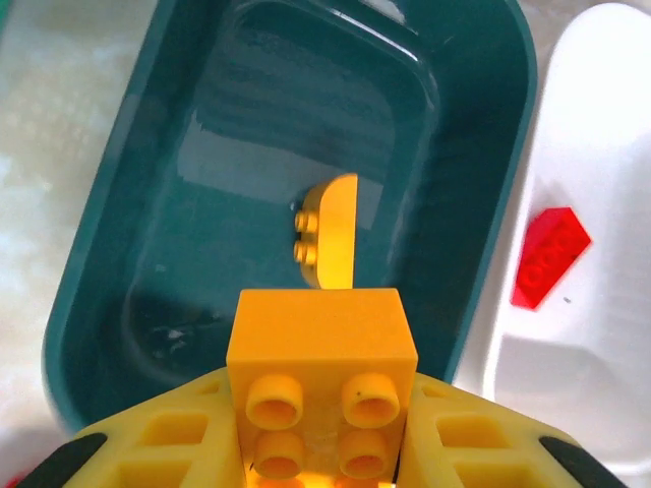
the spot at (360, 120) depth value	23.1cm.
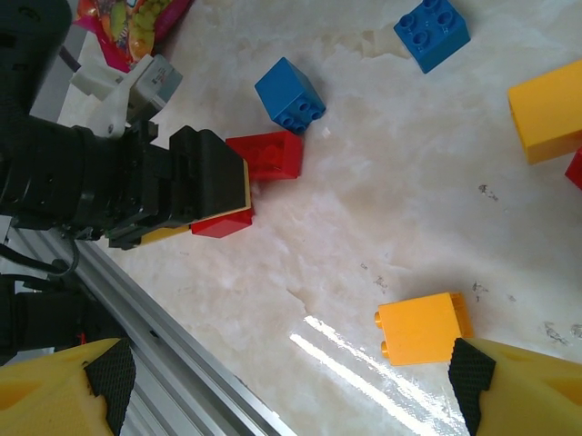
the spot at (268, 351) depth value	26.8cm.
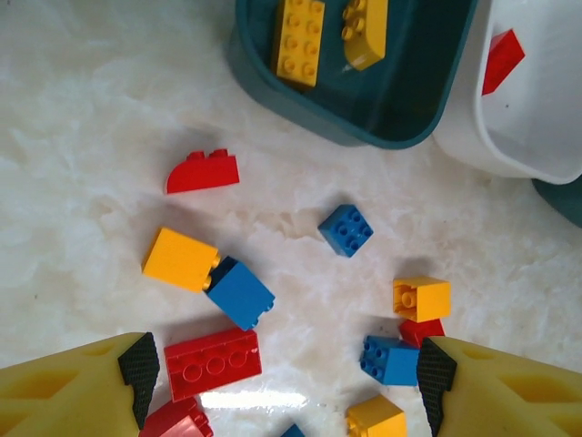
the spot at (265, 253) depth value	28.2cm.
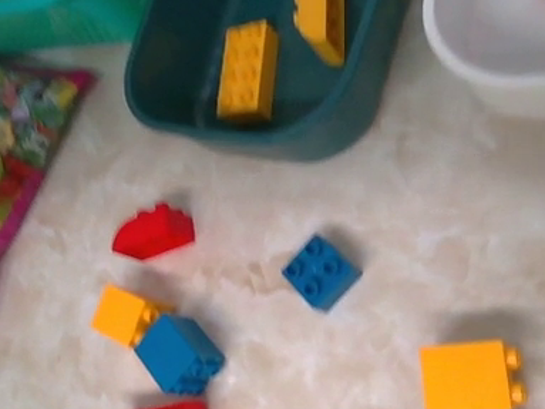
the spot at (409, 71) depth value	34.7cm.
